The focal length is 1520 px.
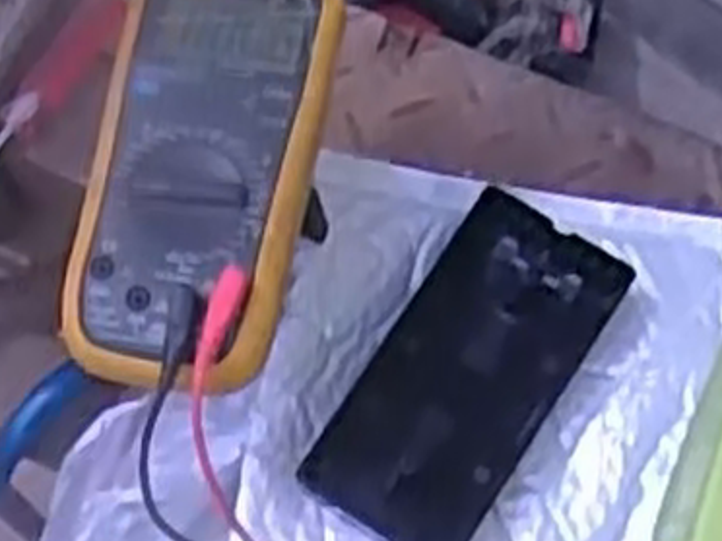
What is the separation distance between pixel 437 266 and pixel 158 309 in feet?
0.567

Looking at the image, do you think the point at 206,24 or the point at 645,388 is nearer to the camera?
the point at 206,24

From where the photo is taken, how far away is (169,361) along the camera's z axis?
546 millimetres

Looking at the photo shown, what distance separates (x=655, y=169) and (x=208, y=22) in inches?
9.81

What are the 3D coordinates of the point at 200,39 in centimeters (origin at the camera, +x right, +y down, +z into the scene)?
(-6.3, -9.0, 59.5)

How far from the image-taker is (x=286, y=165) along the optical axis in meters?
0.577

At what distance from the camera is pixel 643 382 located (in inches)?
27.16

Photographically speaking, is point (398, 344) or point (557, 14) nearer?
point (398, 344)

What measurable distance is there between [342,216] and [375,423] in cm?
9.5

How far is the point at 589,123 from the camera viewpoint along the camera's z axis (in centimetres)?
75.7

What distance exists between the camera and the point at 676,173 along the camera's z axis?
74.2 cm

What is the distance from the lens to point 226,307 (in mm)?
549

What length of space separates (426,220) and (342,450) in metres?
0.114

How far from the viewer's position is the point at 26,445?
2.268ft

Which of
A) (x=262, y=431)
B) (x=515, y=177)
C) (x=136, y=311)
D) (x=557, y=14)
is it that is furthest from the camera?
(x=557, y=14)

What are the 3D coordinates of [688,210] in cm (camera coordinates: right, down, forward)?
(15.2, -2.8, 73.6)

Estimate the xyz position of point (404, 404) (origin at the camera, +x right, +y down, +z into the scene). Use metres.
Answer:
(0.019, 0.060, 0.684)

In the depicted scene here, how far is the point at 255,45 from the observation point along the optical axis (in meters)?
0.593

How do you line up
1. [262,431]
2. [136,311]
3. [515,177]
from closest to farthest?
1. [136,311]
2. [262,431]
3. [515,177]

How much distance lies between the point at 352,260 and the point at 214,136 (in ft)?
0.422

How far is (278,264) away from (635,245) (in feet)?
0.695

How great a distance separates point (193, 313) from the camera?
55.2 cm
